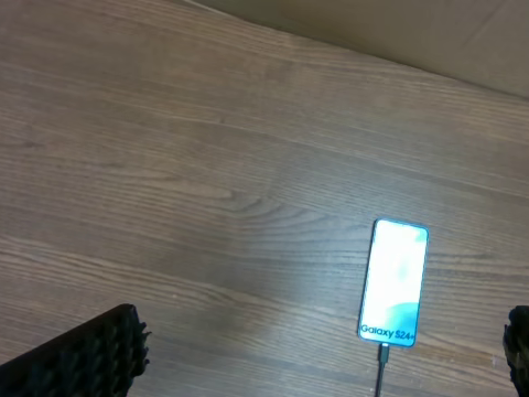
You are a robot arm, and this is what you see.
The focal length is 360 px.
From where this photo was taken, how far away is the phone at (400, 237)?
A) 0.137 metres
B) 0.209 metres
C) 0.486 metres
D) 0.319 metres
C
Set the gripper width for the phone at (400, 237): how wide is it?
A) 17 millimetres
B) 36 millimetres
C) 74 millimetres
C
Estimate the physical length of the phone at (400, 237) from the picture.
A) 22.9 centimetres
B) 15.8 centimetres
B
